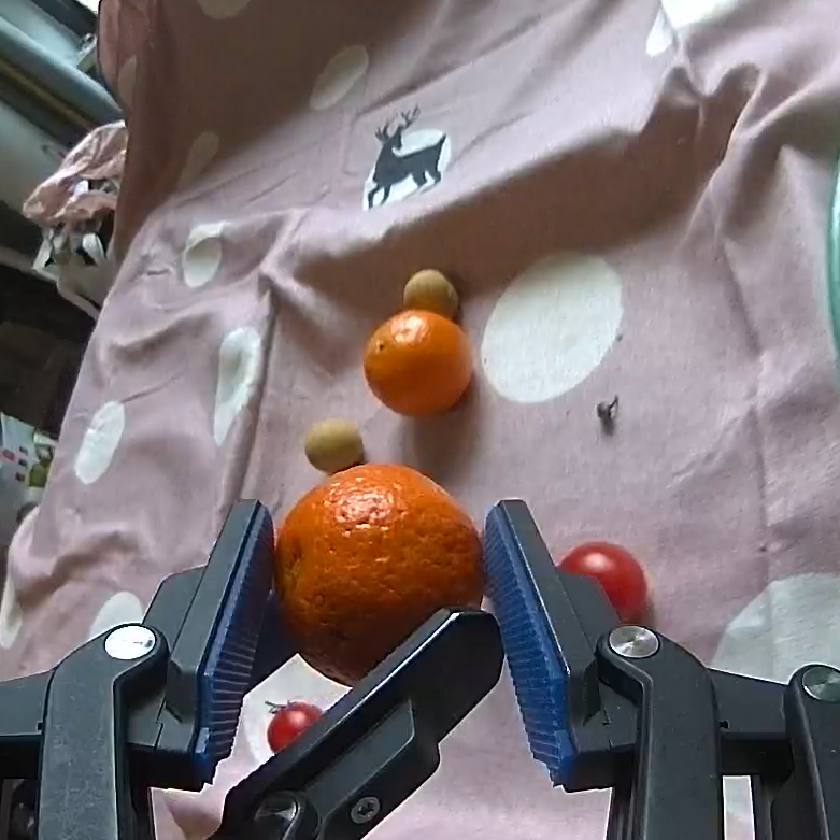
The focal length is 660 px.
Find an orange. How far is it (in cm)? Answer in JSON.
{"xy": [378, 543], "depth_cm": 10.8}
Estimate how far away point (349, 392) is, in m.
0.34
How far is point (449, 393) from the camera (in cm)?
27.1
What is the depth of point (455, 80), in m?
0.41
